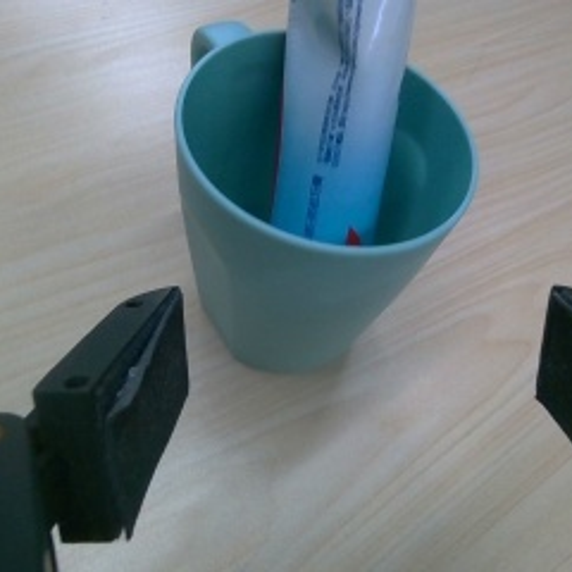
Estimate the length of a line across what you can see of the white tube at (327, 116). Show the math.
Actual size ≈ 3.3 cm
Edges: (282, 112), (393, 124)
Size in pixels = √((393 − 282)² + (124 − 112)²) = 112 px
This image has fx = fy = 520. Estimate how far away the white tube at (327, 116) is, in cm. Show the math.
Depth = focal length × actual size ÷ size in pixels = 520 × 3.3 ÷ 112 = 15.3 cm
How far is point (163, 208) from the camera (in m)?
0.24
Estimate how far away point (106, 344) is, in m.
0.08
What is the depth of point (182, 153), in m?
0.13
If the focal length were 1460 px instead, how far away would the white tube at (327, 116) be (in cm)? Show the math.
Depth = focal length × actual size ÷ size in pixels = 1460 × 3.3 ÷ 112 = 43.0 cm
